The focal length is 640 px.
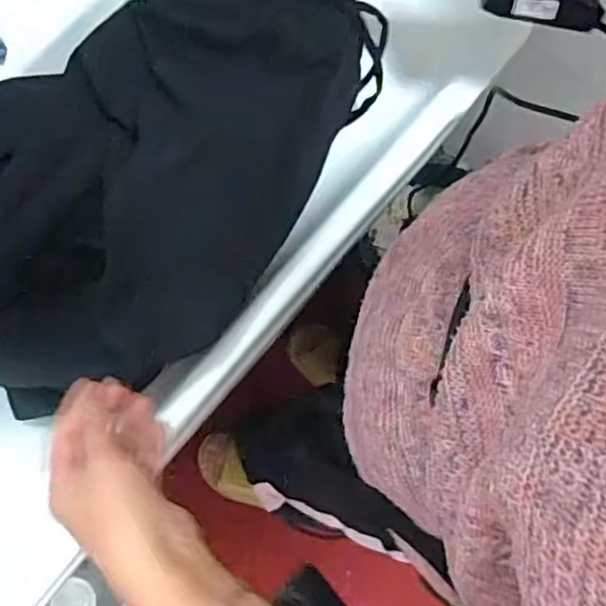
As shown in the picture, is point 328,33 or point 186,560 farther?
point 328,33

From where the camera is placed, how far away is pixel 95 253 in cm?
51.4

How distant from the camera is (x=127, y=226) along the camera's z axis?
519 mm

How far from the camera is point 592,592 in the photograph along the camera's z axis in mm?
198

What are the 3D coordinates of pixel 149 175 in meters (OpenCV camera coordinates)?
(-0.131, -0.110, 0.522)

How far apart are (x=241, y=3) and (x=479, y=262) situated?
283 millimetres

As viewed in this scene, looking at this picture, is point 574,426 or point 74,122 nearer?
point 574,426

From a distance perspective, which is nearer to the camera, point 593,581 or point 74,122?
point 593,581

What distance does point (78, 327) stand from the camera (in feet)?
1.650

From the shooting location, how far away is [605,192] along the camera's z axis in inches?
9.58

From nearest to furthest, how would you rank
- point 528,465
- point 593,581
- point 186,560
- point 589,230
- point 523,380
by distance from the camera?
point 593,581
point 528,465
point 589,230
point 523,380
point 186,560

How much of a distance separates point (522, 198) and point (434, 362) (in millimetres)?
105

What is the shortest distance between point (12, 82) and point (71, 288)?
20.8 centimetres

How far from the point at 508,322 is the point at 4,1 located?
0.539 meters

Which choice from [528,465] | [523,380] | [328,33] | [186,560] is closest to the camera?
[528,465]

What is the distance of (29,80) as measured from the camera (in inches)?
21.76

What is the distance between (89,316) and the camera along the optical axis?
0.506 meters

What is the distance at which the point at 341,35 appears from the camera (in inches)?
18.71

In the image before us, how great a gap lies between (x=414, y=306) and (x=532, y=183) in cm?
10.3

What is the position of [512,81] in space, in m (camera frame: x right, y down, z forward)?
(0.181, -0.198, 0.569)

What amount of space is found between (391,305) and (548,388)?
167mm

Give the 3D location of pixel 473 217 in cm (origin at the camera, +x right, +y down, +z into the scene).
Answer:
(9.7, -5.2, 38.4)

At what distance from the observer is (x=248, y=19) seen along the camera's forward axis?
0.469m
